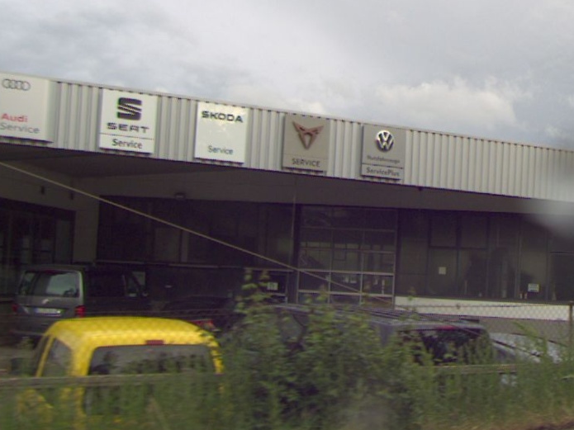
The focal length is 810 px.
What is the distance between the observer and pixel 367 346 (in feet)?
20.7

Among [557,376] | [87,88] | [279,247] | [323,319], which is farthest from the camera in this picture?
[279,247]

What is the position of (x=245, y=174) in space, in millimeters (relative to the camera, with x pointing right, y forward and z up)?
(-1180, 25121, 1181)

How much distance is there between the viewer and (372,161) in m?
19.8

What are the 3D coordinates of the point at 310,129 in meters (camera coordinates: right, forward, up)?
(0.60, 19.28, 1.93)

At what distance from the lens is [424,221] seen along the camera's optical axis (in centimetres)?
2394

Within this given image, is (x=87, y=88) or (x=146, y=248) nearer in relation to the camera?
(x=87, y=88)

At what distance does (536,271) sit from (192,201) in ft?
34.8

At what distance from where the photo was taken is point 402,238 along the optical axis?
78.9 feet

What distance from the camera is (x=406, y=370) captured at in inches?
228

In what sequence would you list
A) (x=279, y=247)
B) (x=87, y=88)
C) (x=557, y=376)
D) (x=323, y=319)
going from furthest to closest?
(x=279, y=247) > (x=87, y=88) > (x=557, y=376) > (x=323, y=319)

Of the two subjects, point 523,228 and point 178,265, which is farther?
point 178,265

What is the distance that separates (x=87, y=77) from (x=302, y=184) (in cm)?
844

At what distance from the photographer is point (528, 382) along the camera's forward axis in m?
6.84

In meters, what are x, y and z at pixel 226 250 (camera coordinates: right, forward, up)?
(-1.77, 25.15, -1.05)

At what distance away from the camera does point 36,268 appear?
2011 cm

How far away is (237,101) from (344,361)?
12911 mm

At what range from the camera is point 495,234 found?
76.7ft

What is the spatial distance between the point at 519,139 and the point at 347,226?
6.01 metres

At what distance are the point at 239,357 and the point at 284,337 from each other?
682 millimetres

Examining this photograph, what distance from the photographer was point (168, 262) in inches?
1084

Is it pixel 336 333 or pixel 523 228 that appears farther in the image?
pixel 523 228

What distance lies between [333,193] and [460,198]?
3837 mm
